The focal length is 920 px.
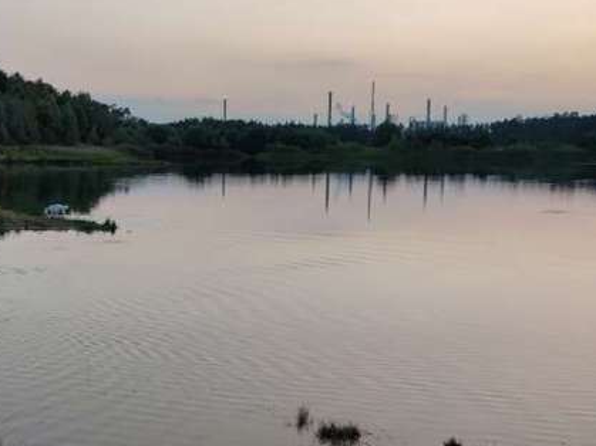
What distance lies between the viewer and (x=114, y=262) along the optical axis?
99.0ft

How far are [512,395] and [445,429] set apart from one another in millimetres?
2550

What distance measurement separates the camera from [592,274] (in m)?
31.7

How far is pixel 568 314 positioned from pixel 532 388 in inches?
314

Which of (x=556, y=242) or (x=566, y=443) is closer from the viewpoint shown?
(x=566, y=443)

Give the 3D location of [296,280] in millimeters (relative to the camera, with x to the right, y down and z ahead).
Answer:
(-67, 1764, 28235)

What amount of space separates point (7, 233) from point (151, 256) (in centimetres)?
746

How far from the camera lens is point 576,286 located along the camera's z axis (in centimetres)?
2911

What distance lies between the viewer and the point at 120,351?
58.4 ft

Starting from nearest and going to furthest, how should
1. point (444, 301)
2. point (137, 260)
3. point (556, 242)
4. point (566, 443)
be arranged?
1. point (566, 443)
2. point (444, 301)
3. point (137, 260)
4. point (556, 242)

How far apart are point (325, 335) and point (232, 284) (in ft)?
22.9

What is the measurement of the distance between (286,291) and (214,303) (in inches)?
120

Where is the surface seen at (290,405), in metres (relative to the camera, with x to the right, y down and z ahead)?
(-0.13, 2.95, 14.88)

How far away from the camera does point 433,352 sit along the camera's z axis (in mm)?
19026

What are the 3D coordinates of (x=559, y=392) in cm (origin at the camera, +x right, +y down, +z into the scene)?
(447, 294, 1652)

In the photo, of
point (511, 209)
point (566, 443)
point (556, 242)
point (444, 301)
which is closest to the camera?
point (566, 443)

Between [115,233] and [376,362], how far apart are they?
22669mm

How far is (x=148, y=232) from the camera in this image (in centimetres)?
4044

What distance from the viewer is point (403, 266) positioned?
32.5 metres

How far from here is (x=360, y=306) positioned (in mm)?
24179

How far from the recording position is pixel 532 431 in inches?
561

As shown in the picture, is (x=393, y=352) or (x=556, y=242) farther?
(x=556, y=242)

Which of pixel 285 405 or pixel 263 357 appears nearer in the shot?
pixel 285 405
